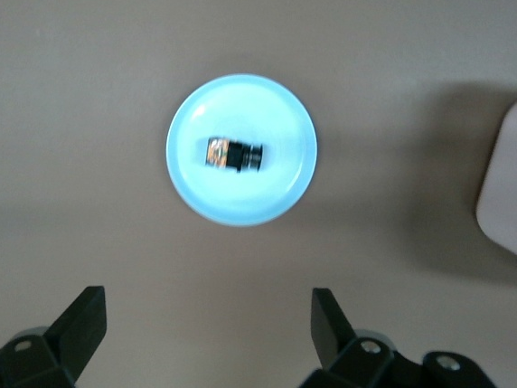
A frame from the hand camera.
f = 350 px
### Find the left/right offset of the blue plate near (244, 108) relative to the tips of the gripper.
Approximately 2.7 cm right.

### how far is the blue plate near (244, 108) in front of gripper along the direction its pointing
Roughly 28.2 cm ahead of the tips.

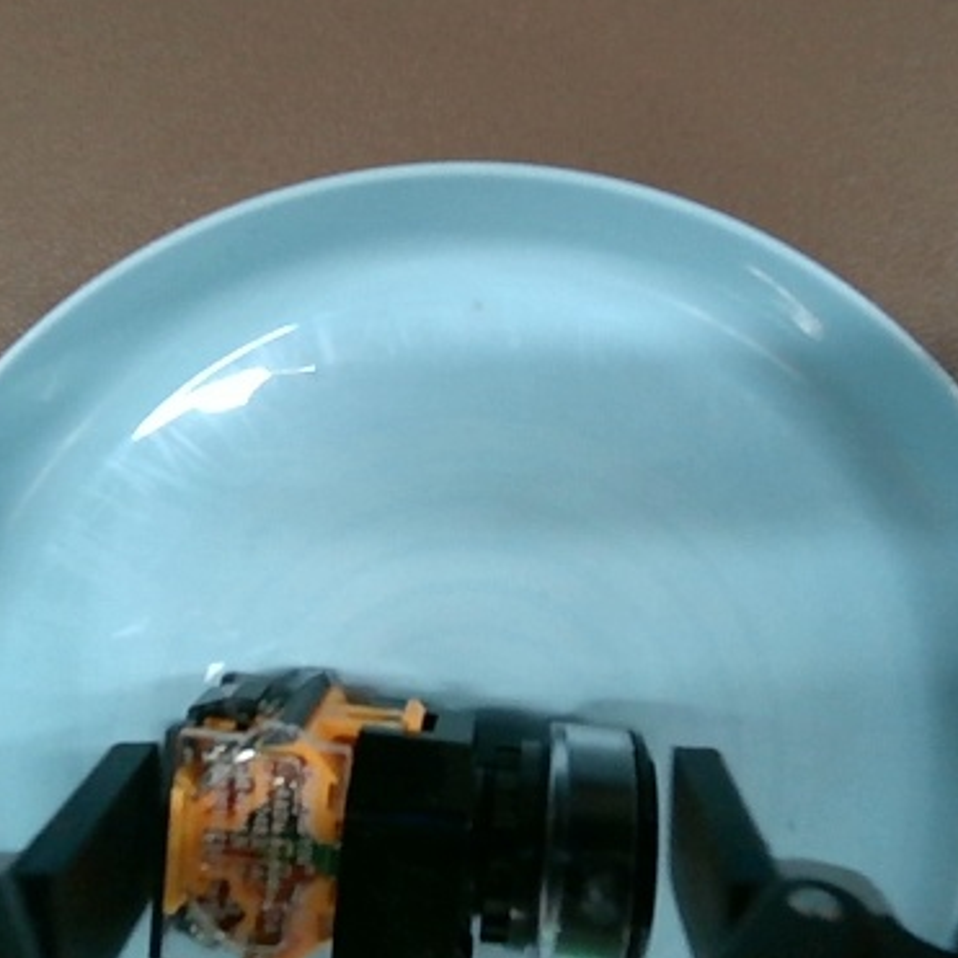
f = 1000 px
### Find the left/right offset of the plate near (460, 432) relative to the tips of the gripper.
Approximately 0.8 cm right.

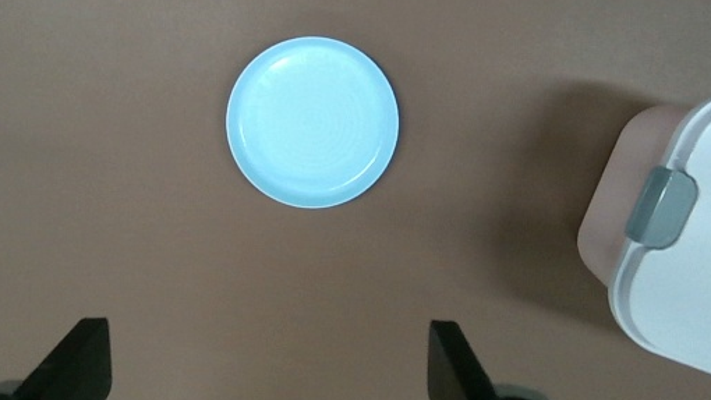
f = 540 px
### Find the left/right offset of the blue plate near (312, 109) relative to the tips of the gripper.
Approximately 2.1 cm right.

